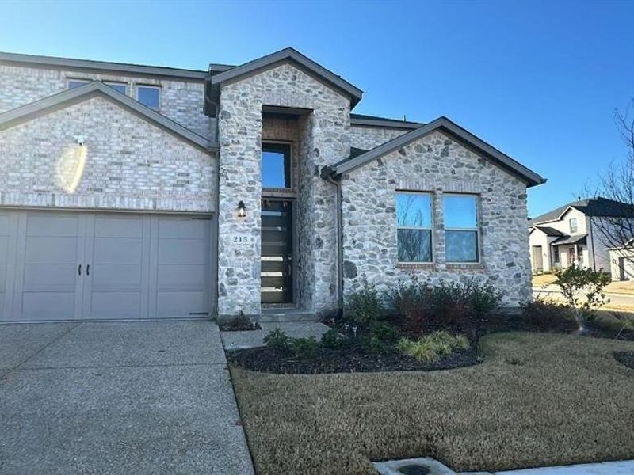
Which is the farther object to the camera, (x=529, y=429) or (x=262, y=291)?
(x=262, y=291)

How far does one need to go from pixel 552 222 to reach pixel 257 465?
45.9 m

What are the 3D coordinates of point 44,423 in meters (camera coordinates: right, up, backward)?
(-2.49, -1.70, -3.68)

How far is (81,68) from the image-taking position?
1230cm

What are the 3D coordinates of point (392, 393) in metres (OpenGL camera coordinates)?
(0.84, -1.75, -4.70)

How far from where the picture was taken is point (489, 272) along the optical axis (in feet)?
34.8

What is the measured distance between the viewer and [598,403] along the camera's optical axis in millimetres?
4701

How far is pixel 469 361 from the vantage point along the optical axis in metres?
6.42

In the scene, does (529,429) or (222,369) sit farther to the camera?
(222,369)

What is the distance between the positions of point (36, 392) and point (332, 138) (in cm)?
809

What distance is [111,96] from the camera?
894cm

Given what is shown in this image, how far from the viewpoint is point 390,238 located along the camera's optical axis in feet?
32.9

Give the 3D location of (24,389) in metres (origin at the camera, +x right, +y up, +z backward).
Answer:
(-3.27, -1.70, -4.48)

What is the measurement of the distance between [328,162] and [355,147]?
3123 mm

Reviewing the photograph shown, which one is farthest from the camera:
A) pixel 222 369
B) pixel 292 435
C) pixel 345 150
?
pixel 345 150

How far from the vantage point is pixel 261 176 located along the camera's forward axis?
10575 millimetres

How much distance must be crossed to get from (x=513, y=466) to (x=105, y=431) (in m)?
3.38

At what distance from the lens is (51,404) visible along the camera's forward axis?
13.5 ft

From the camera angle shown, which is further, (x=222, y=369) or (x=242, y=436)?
(x=222, y=369)

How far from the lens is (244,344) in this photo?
7002 mm

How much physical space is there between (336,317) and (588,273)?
218 inches

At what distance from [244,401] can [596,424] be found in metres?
3.43

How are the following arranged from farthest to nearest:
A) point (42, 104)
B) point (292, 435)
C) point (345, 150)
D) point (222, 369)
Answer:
point (345, 150) → point (42, 104) → point (222, 369) → point (292, 435)
